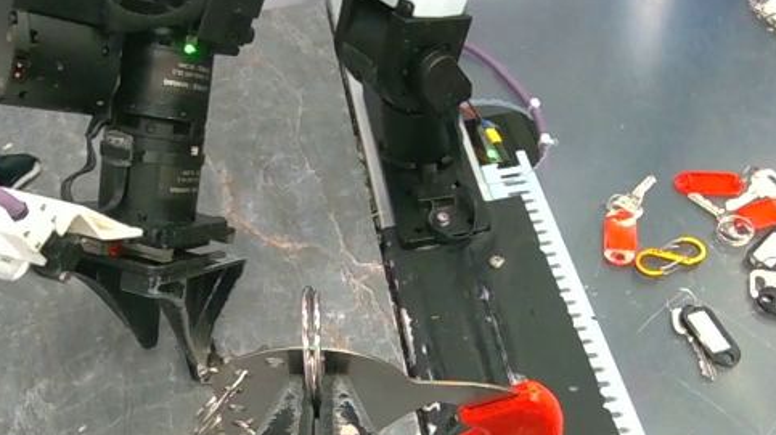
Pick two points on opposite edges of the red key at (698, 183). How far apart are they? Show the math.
Physical size ≈ 5.0 cm
Edge pixels: (673, 183), (744, 183)
Size in pixels = 744 - 673 = 71 px
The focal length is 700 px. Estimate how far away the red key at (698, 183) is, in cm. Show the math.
Depth = focal length * physical size / size in pixels = 700 * 5.0 / 71 = 49.3 cm
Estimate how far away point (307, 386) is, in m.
0.14
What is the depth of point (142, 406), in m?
0.48
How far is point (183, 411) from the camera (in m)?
0.47
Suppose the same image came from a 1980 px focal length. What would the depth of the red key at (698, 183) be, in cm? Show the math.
Depth = focal length * physical size / size in pixels = 1980 * 5.0 / 71 = 139.4 cm
